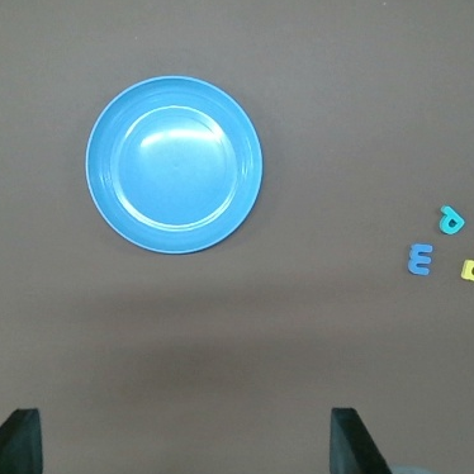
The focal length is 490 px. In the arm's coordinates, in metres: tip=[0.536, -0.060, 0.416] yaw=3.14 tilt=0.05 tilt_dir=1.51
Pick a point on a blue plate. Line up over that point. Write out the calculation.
Blue plate: pixel (172, 165)
Going straight down, the gripper lands at: (210, 239)
Gap right in the image ≈ -0.042 m
Gap up in the image ≈ 0.085 m
Image right, in the arm's axes = (cos(yaw), sin(yaw)) = (cos(3.14), sin(3.14)) = (-1.000, 0.002)
Image up, in the arm's axes = (-sin(yaw), cos(yaw)) = (-0.002, -1.000)
Move = gap right × image right + gap up × image up = -0.042 × (-1.000, 0.002) + 0.085 × (-0.002, -1.000) = (0.042, -0.085) m
New position = tip + move = (0.536, -0.060) + (0.042, -0.085) = (0.578, -0.145) m
Distance to move = √(0.042² + (-0.085)²) = 0.095 m
Lined up before moving (within 0.02 m)? 0.095 ≥ 0.02, so no
